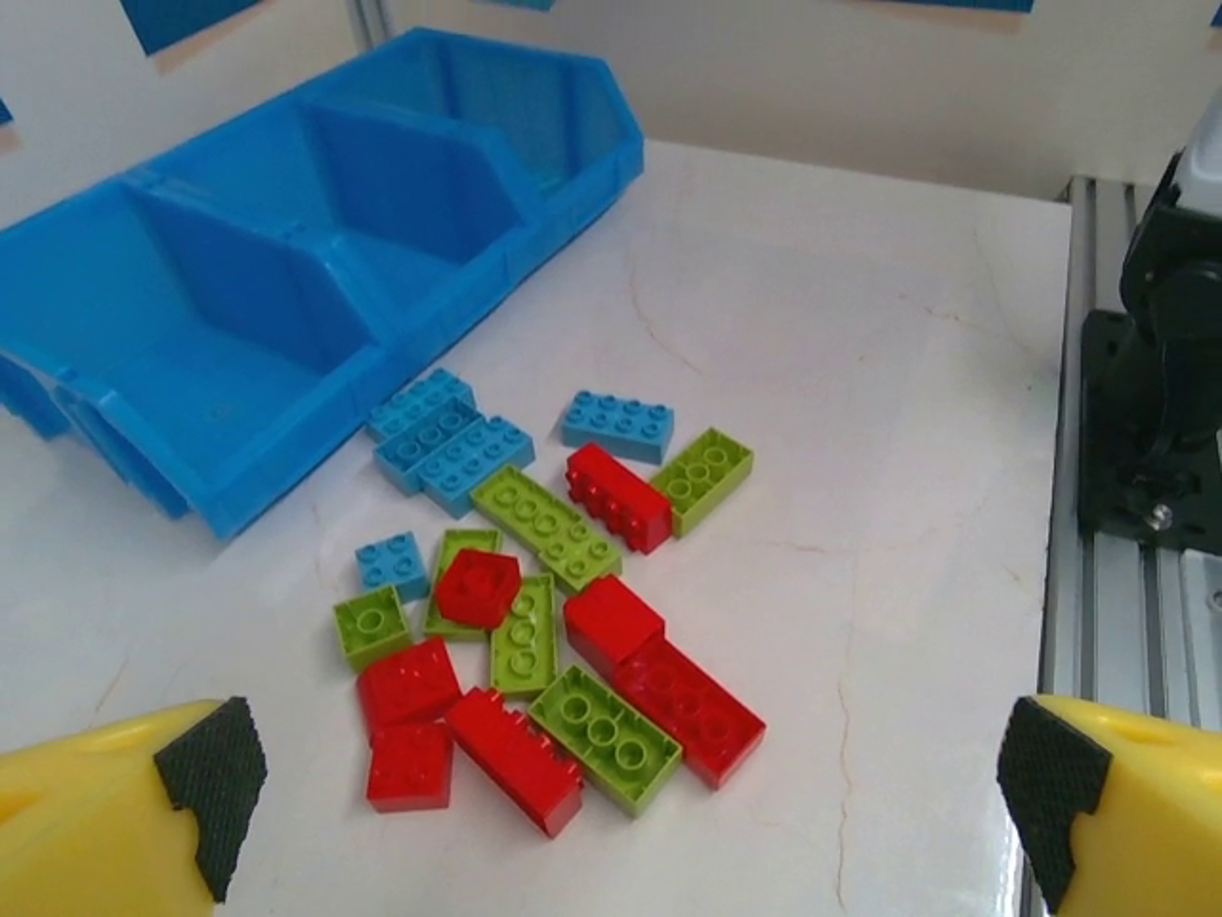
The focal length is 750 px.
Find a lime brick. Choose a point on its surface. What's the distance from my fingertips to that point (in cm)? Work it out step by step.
Where the fingertips would meet: pixel (624, 737), depth ≈ 9.4 cm
Lime brick: pixel (625, 755), depth ≈ 32.4 cm
Forward = object depth - fingertip depth = 32.4 - 9.4 = 23.0 cm
Right of the fingertips ≈ 0.4 cm
Down from the fingertips ≈ 9.4 cm
Straight-line distance = √(forward² + right² + down²) = √(23.0² + 0.4² + 9.4²) = 24.8 cm
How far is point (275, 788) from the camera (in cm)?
33.6
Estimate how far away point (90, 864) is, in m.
0.07
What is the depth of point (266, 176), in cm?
58.5
